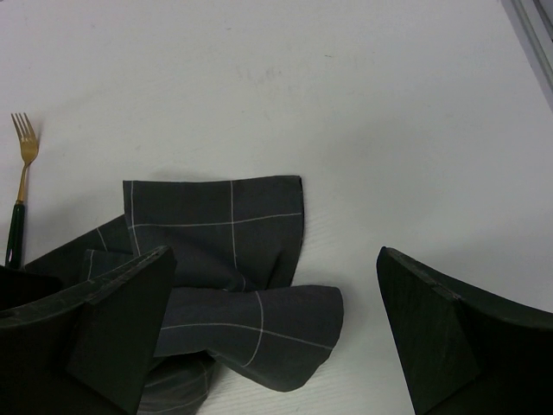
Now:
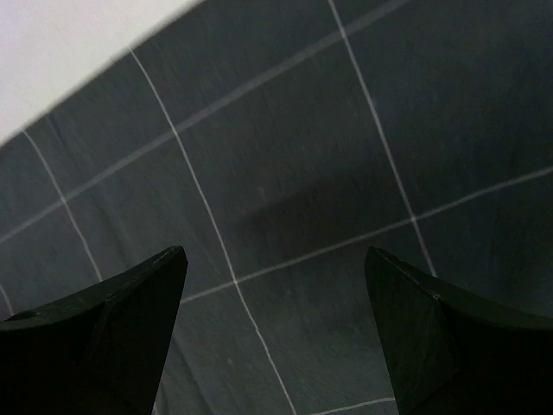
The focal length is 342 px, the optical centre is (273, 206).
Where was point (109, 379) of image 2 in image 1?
on the gripper
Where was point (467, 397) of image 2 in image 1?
on the gripper
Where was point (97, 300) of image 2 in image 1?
on the gripper
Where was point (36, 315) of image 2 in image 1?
on the gripper
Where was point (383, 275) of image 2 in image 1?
on the gripper
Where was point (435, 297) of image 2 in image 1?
on the gripper
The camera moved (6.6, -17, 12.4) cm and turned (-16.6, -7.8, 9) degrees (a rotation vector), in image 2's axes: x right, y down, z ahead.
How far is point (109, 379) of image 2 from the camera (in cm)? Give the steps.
In image 1: it moves with the camera, so can't triangulate
Depth ≈ 8.3 cm
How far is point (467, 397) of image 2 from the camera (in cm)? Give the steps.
In image 1: it moves with the camera, so can't triangulate
Depth ≈ 6.9 cm
